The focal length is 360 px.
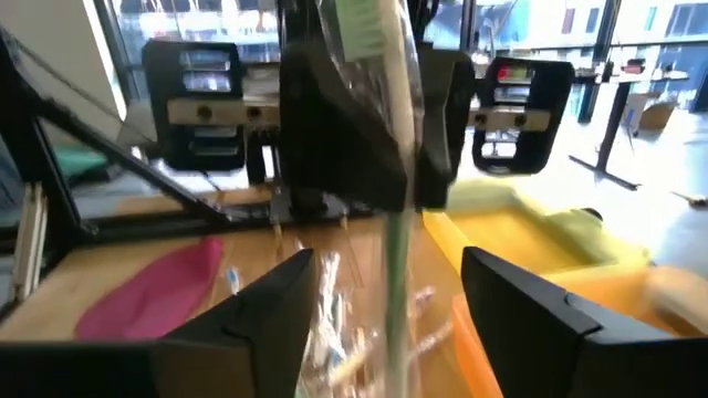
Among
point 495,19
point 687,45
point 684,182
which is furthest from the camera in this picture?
point 687,45

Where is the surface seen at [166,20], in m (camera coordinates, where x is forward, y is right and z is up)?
(2.843, -1.563, 1.427)

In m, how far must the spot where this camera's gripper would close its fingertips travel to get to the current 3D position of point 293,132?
0.066

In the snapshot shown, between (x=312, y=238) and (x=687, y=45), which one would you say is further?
(x=687, y=45)

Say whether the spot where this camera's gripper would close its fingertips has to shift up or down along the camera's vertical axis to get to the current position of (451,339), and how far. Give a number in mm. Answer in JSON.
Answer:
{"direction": "down", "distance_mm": 125}

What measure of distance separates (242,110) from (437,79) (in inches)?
3.15

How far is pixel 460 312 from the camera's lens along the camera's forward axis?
0.330 meters

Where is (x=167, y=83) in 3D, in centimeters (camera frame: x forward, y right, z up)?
(14.6, -8.0, 4.7)

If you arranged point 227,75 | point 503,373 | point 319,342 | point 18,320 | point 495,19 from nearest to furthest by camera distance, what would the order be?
point 503,373 → point 227,75 → point 319,342 → point 18,320 → point 495,19

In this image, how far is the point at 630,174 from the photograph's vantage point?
289.7cm

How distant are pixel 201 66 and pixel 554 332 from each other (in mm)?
154

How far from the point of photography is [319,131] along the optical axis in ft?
0.457

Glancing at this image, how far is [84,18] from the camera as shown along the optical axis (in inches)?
94.78

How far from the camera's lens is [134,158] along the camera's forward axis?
49.7 centimetres

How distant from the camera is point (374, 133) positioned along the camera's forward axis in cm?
10.1

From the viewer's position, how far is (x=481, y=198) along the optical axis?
624mm

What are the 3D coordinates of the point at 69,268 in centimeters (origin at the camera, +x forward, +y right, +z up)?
(49.2, -40.6, -9.7)

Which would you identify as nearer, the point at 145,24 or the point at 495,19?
the point at 145,24

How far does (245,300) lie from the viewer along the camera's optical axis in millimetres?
71

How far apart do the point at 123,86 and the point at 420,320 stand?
343.8 centimetres

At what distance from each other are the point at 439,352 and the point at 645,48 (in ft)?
16.631

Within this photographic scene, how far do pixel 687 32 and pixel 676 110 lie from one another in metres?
0.908

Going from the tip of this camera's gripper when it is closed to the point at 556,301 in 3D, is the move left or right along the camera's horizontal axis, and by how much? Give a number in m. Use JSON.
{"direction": "right", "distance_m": 0.027}

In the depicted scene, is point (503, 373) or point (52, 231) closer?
point (503, 373)

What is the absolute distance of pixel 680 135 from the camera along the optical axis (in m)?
3.738

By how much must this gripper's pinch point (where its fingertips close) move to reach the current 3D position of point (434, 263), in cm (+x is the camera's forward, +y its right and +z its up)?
(37.8, 8.8, -7.0)

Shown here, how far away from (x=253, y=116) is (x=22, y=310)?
473 millimetres
